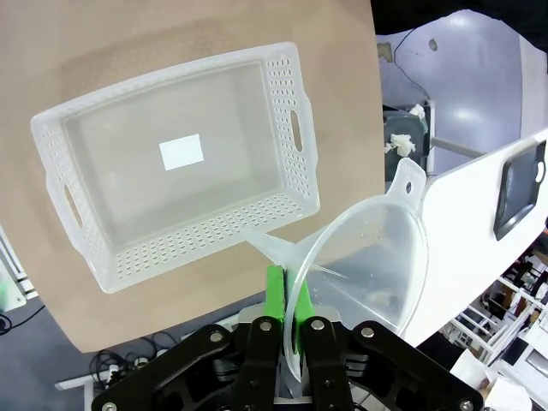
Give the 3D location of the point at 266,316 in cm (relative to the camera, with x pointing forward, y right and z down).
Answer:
(11.2, -0.3, 4.0)

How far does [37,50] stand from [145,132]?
0.179 m

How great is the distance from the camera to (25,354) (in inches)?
45.42

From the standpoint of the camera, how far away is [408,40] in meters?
1.296

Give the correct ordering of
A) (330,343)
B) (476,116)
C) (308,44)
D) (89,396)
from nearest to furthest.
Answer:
(330,343)
(308,44)
(89,396)
(476,116)

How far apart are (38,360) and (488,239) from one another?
217.1 cm

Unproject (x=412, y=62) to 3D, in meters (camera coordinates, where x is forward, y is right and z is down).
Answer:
(1.351, 0.696, -0.749)

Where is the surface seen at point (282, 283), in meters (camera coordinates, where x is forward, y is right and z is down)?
(0.141, 0.003, 0.034)

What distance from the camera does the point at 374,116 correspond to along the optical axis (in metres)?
0.487

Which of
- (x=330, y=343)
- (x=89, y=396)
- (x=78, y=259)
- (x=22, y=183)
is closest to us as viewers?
(x=330, y=343)

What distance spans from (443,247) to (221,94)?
0.679 metres

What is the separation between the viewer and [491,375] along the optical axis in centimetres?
116.6

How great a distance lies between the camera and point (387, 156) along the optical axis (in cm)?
112.1

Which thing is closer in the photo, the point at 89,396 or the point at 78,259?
the point at 78,259

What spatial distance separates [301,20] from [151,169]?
0.938 feet

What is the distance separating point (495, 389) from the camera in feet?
3.530

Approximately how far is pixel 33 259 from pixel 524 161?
1.260m

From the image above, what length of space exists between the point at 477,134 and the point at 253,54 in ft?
6.831

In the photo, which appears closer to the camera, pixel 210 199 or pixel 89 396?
pixel 210 199

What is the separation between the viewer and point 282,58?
33.0cm

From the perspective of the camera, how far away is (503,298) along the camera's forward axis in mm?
2829

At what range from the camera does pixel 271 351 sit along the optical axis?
0.306ft
